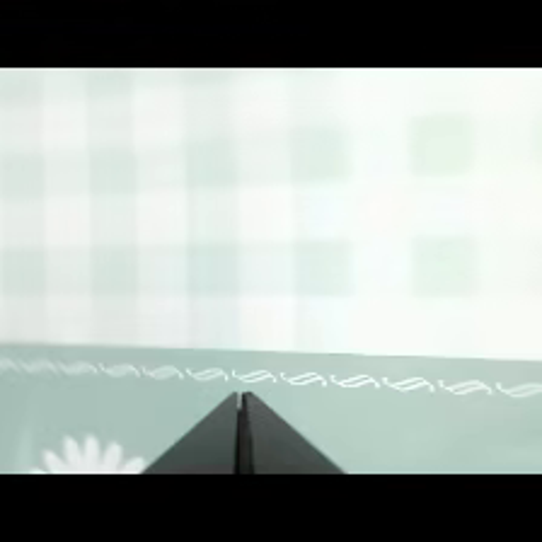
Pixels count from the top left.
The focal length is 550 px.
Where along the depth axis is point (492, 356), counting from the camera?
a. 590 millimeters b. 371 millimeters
b
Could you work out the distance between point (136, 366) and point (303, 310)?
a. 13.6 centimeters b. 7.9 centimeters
a
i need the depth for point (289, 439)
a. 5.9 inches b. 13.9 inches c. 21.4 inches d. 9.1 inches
a
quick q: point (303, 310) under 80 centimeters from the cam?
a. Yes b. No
a
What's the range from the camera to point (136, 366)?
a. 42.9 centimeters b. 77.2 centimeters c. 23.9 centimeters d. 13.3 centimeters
a
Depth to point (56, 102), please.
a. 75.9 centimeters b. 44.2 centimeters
b
